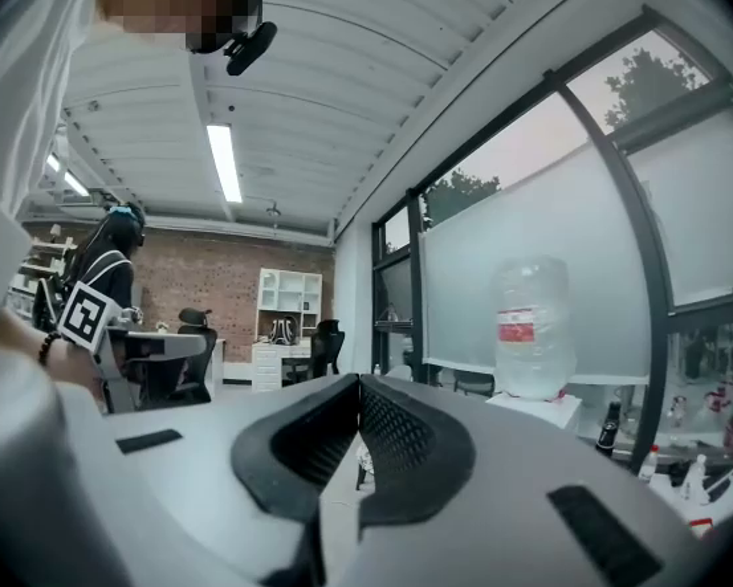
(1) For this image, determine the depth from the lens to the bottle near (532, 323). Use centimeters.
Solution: 49.0 cm.
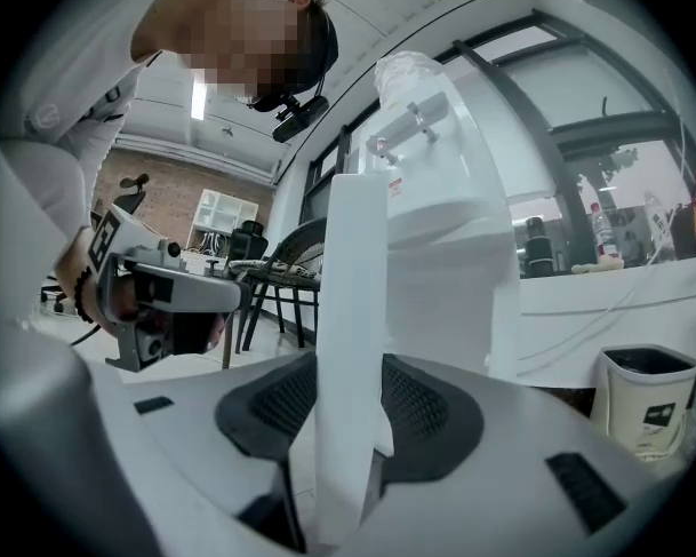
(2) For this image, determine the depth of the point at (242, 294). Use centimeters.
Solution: 12.6 cm.
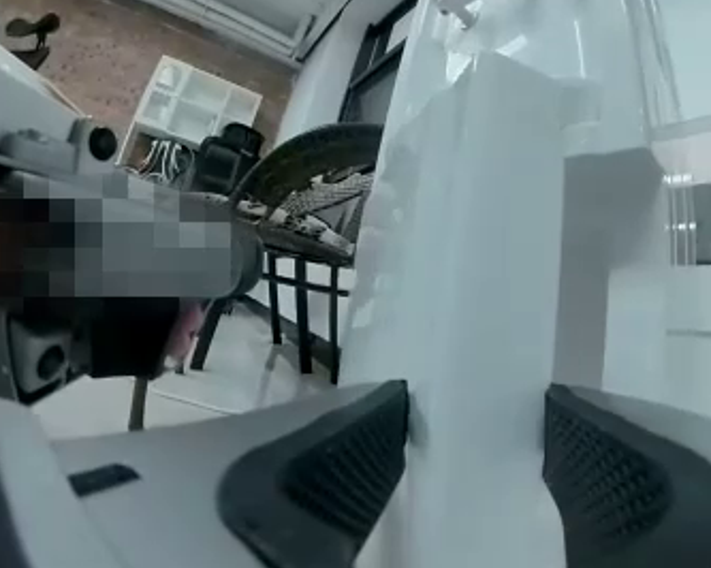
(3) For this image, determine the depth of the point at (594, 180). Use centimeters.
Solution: 16.1 cm.
